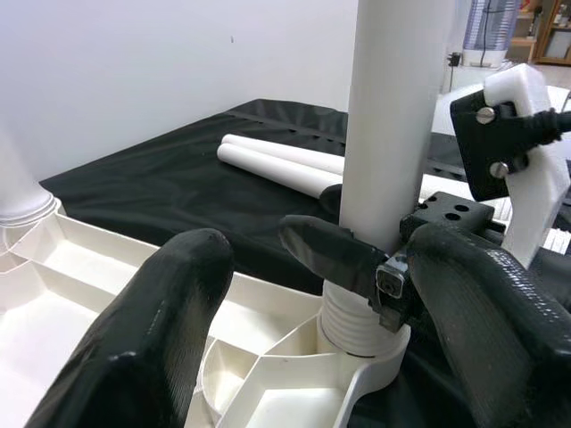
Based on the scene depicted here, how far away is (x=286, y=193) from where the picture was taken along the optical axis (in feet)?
1.31

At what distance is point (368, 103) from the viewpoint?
0.16 metres

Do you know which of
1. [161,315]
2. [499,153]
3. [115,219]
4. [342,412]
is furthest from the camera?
[115,219]

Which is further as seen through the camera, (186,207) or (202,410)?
(186,207)

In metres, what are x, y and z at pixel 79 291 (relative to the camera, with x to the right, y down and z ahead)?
(-0.150, 0.057, 0.255)

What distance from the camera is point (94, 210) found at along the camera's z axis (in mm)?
373

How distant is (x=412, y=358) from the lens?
8.70 inches

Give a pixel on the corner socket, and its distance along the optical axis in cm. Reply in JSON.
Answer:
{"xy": [362, 342], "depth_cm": 20.1}

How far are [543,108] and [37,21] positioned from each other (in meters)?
0.50

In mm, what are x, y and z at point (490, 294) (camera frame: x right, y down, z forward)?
(37, 15, 66)

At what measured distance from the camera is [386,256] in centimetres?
17.3

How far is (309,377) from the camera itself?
0.670ft

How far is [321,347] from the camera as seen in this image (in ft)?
0.73

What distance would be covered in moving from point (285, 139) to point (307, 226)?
1.171ft

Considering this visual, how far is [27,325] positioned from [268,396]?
0.586ft

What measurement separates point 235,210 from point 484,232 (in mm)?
249

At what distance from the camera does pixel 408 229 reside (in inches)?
6.83

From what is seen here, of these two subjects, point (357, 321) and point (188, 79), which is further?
point (188, 79)
